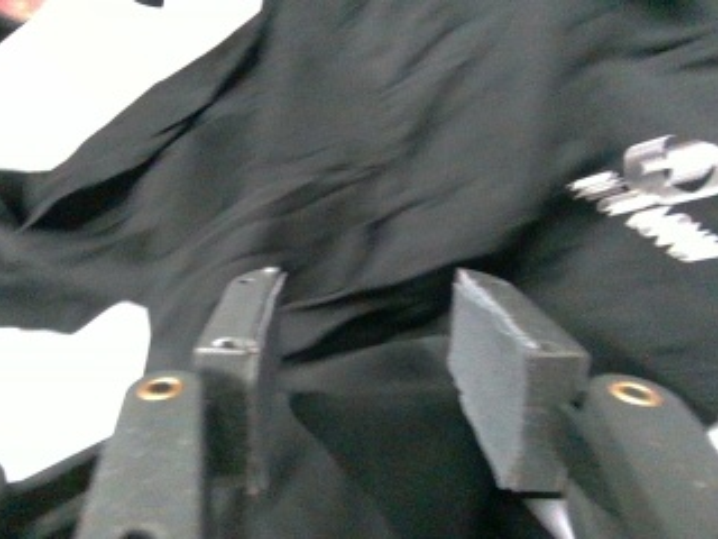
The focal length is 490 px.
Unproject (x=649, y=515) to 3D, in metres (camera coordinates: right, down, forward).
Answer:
(0.028, 0.024, 0.050)

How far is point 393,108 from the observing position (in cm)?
20.9

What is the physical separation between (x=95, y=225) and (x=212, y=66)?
0.351ft

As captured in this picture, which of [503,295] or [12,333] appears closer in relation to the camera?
[503,295]

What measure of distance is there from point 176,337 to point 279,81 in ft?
0.447

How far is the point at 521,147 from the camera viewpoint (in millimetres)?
171

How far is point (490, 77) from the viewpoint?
7.80 inches

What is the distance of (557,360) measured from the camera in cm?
7.1

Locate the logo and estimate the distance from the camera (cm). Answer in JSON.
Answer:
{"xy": [674, 192], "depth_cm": 15.3}

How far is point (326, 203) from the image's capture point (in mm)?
194

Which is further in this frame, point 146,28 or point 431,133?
point 146,28

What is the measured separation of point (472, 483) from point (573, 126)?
0.414ft

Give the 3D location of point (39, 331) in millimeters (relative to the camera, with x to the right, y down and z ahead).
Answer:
(-153, 30, 220)

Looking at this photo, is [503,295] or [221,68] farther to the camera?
[221,68]

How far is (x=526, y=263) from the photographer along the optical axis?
0.153 metres

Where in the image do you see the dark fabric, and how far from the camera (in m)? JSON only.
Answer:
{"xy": [427, 147], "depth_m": 0.193}

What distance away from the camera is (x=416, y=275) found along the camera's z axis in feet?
0.542

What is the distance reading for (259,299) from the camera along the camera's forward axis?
0.089 meters
